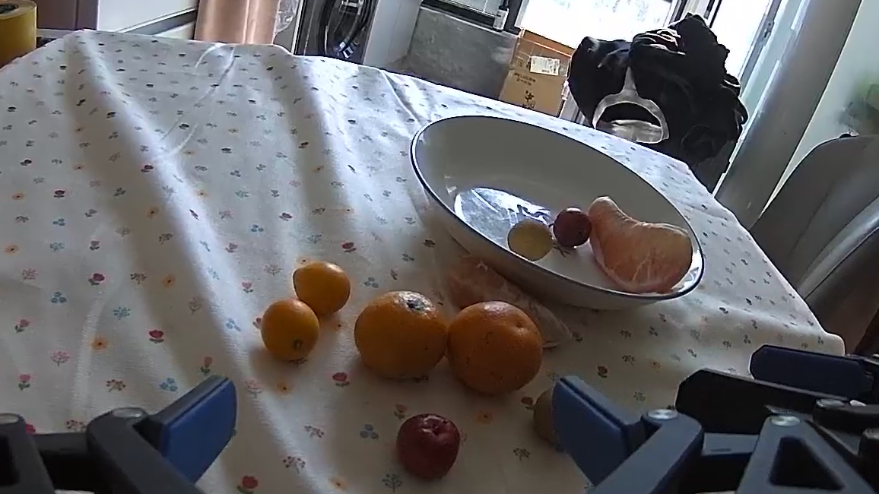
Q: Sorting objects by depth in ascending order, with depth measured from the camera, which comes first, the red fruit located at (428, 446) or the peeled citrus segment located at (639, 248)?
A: the red fruit
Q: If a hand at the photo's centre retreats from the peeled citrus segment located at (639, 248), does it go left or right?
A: left
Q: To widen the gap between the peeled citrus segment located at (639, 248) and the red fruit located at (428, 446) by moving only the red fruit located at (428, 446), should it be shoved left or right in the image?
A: left
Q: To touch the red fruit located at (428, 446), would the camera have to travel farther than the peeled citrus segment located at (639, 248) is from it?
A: no
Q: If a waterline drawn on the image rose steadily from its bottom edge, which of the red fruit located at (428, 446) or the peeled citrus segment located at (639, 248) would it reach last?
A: the peeled citrus segment
